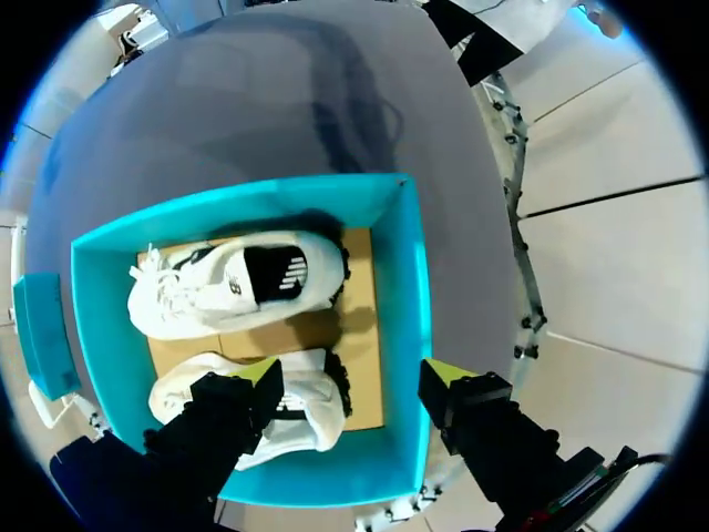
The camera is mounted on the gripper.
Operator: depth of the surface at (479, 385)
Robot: 6.8 cm.
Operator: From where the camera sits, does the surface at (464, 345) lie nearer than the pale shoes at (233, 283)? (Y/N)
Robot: N
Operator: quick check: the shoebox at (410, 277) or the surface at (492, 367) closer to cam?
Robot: The shoebox at (410, 277) is nearer the lens.
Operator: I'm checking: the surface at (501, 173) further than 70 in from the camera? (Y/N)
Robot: N
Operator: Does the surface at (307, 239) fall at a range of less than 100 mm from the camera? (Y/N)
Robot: N
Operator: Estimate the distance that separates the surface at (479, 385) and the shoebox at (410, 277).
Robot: It's about 10.3 cm.
